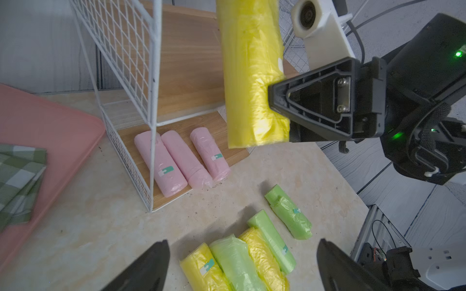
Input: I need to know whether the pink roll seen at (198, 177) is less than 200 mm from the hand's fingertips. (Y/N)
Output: N
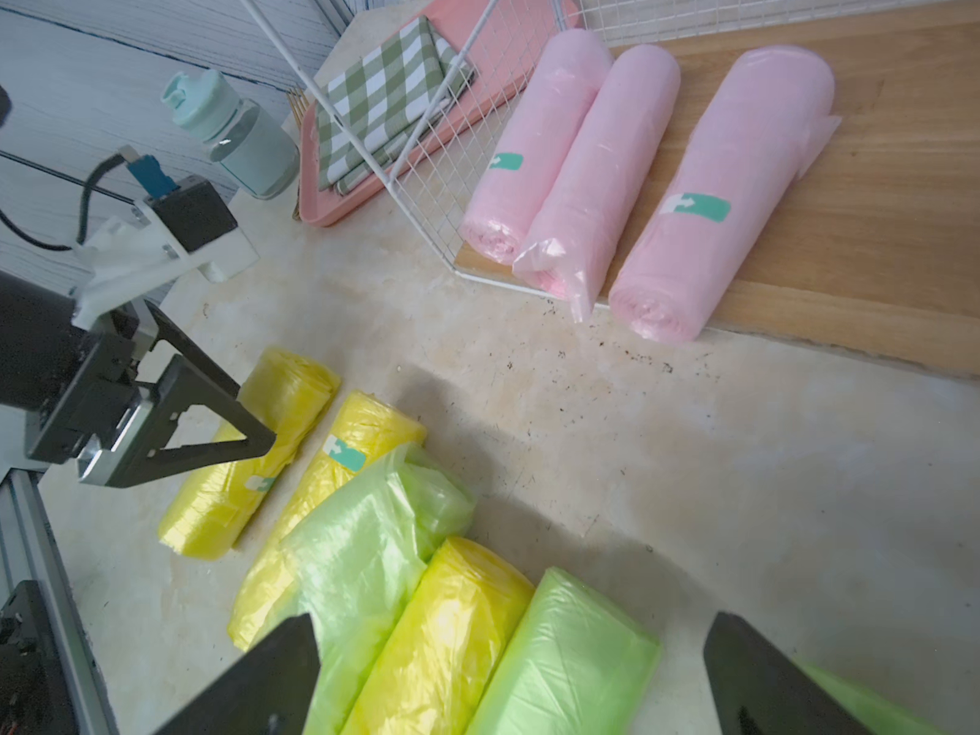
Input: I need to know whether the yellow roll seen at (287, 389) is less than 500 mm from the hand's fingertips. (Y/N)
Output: Y
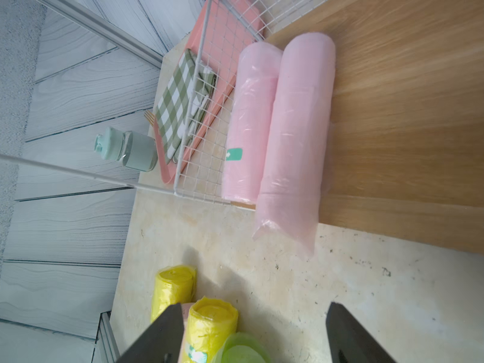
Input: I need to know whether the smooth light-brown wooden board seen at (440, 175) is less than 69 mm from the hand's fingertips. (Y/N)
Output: N
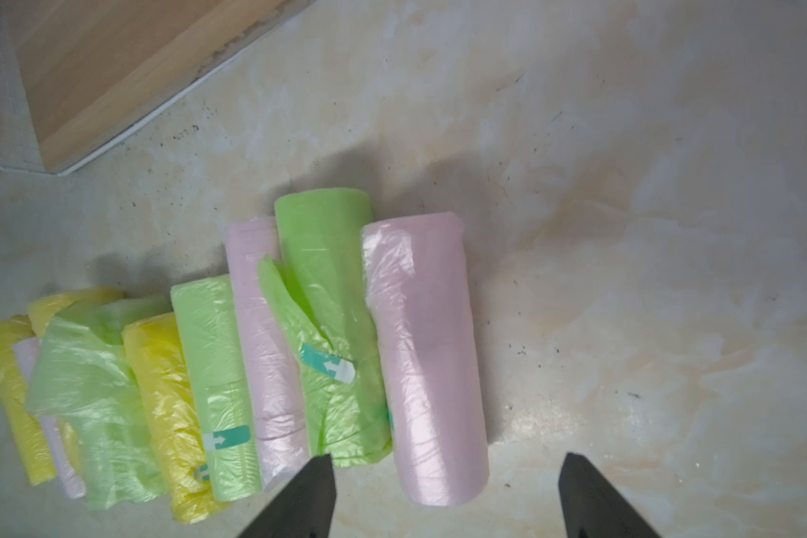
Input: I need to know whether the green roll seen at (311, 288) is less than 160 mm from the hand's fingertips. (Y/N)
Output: Y
